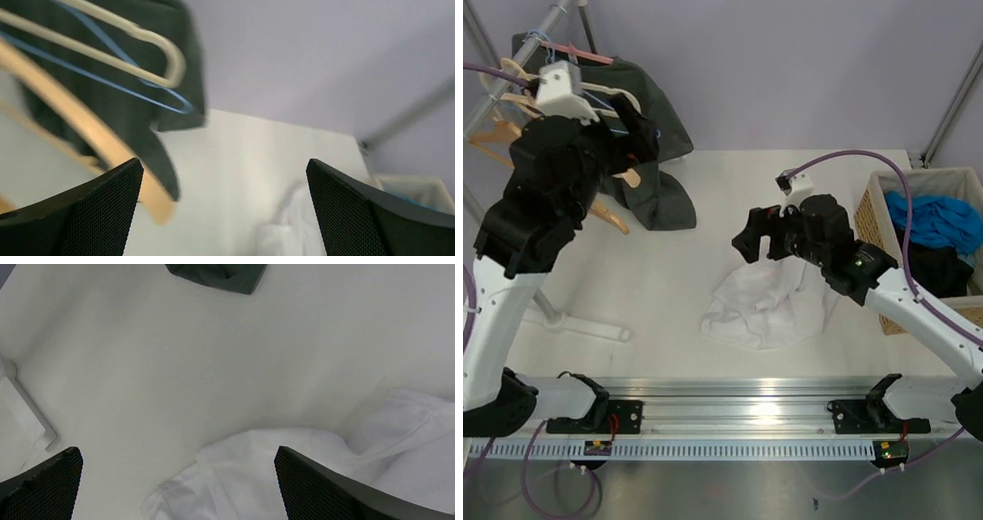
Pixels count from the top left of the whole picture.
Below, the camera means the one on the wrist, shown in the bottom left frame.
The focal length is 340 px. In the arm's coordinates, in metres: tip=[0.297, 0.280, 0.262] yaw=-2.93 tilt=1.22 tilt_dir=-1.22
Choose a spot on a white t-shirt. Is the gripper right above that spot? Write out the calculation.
White t-shirt: pixel (264, 494)
Where the gripper would land: (264, 495)
Gap right in the image ≈ 0.000 m
Gap up in the image ≈ 0.002 m
Image right, in the arm's axes = (cos(yaw), sin(yaw)) = (cos(-2.93), sin(-2.93)) = (-0.978, -0.210)
Image up, in the arm's axes = (-sin(yaw), cos(yaw)) = (0.210, -0.978)
Move = gap right × image right + gap up × image up = 0.000 × (-0.978, -0.210) + 0.002 × (0.210, -0.978) = (0.000, -0.002) m
Target = tip + move = (0.297, 0.280) + (0.000, -0.002) = (0.297, 0.278) m
Distance to move = √(0.000² + (-0.002)²) = 0.002 m
Lined up (within 0.02 m)? 0.002 < 0.02, so yes
